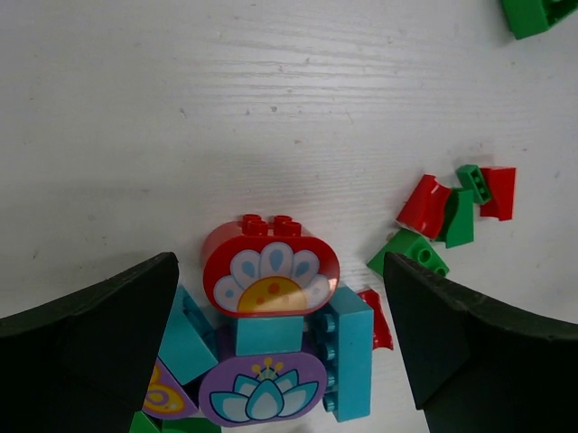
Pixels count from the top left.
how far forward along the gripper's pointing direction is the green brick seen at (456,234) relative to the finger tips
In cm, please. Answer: Approximately 4.0 cm.
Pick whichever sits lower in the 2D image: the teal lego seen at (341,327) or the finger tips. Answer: The teal lego seen at (341,327).
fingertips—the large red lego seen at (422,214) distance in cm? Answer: Approximately 9.3 cm.
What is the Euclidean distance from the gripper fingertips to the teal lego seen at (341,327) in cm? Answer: Approximately 5.4 cm.
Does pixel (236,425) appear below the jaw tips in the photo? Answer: Yes.
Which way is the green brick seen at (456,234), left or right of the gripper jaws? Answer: Right.
